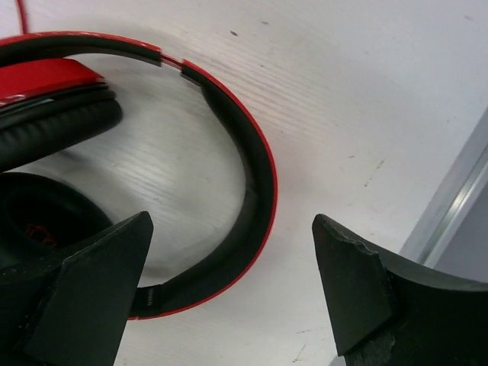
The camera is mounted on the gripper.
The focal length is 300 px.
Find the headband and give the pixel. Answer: (x=255, y=191)
